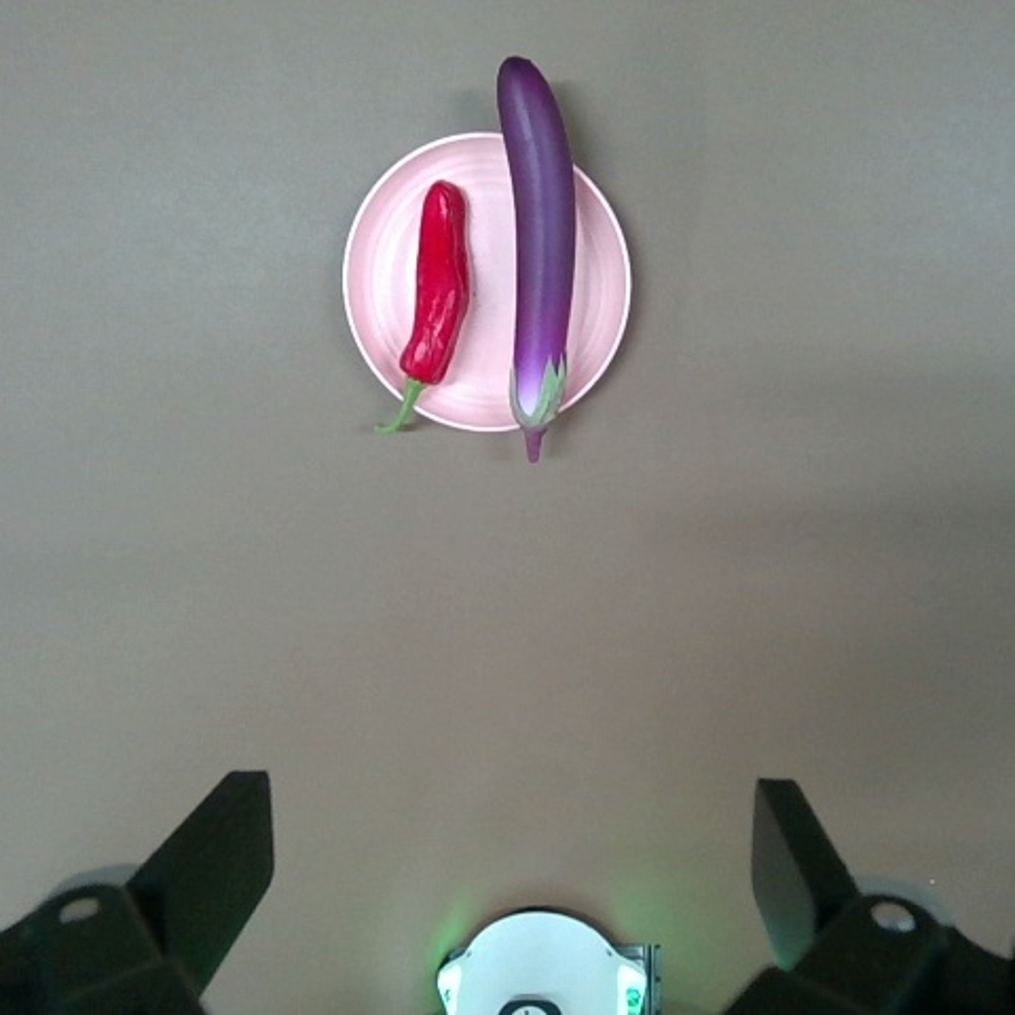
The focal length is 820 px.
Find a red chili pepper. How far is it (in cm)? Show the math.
Position in the image: (443, 252)
Edge pixels: (415, 400), (459, 189)
Size in pixels = sqrt((459 - 415)**2 + (400 - 189)**2) = 216 px
Physical size ~ 14.5 cm
Distance = focal length * physical size / size in pixels = 820 * 14.5 / 216 = 55.0 cm
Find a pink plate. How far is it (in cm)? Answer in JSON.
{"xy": [470, 400], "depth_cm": 59.8}
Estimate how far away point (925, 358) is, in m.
0.587
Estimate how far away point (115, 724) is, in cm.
69.3
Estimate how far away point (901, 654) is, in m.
0.650
